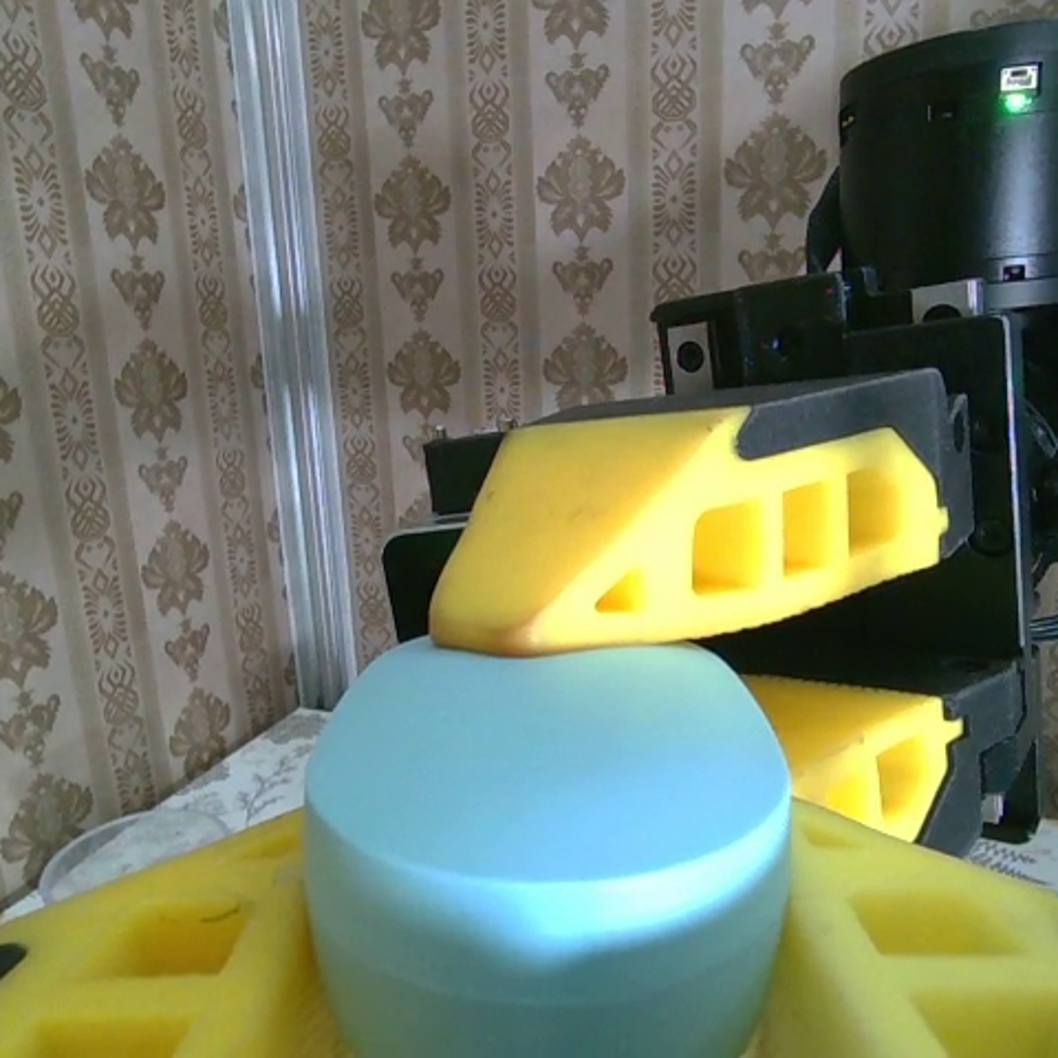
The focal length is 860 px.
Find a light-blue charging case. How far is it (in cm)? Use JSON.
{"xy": [549, 843], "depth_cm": 5.8}
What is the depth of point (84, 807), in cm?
58.3
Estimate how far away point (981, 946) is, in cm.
6.4
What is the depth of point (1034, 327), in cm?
19.3
